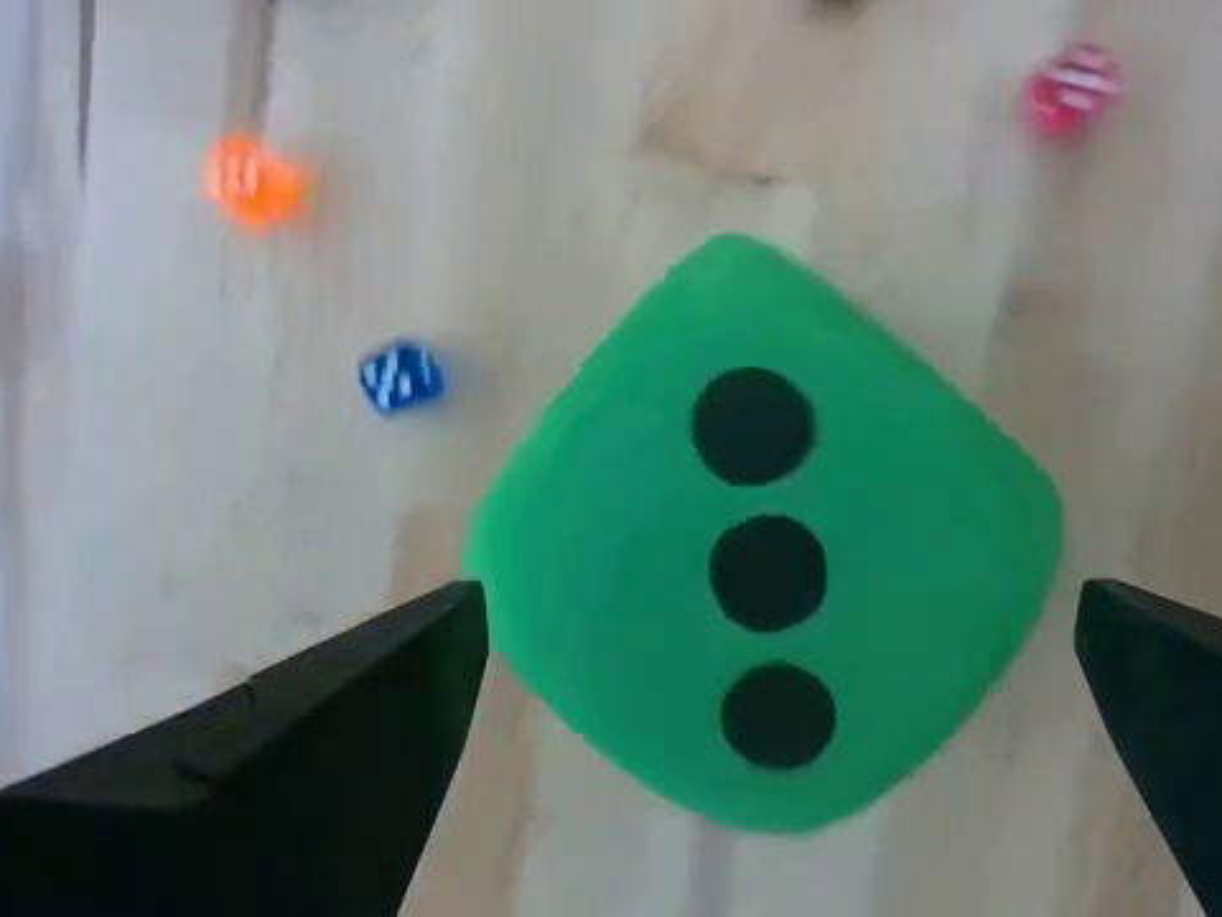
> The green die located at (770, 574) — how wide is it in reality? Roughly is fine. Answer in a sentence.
The breadth of the green die located at (770, 574) is about 7 cm.
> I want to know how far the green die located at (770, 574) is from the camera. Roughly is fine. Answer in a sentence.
Seen from the camera, the green die located at (770, 574) lies at a depth of 12 cm.
